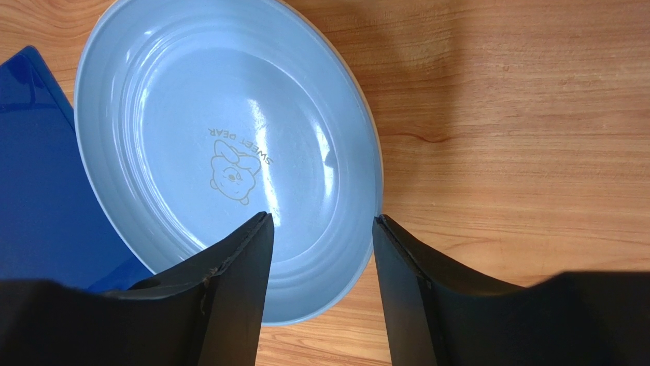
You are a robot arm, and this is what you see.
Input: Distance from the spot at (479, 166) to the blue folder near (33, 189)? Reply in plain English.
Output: roughly 14.5 inches
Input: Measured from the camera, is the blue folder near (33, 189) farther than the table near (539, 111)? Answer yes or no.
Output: Yes
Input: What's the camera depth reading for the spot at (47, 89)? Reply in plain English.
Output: The camera is 9.7 inches from the spot at (47, 89).
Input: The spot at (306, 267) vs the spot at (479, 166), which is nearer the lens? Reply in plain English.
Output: The closer one is the spot at (479, 166).
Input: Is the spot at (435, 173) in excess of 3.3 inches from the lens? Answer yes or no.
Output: Yes
